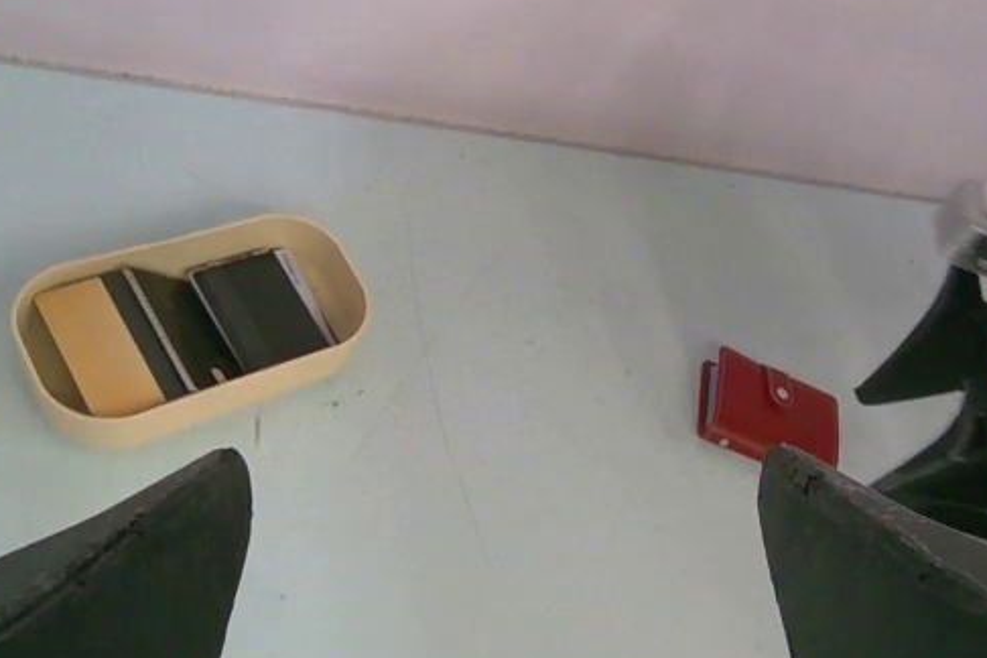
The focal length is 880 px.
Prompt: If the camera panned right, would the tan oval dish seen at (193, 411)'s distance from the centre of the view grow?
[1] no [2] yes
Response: [2]

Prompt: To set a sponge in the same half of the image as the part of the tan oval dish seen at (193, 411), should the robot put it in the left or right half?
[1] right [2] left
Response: [2]

